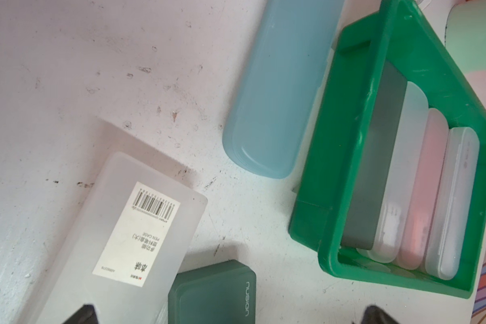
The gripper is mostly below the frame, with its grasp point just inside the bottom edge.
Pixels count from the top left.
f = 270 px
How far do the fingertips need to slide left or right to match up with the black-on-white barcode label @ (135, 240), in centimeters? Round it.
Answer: Left: 6 cm
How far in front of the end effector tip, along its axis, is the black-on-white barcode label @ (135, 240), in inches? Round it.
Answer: 3 in
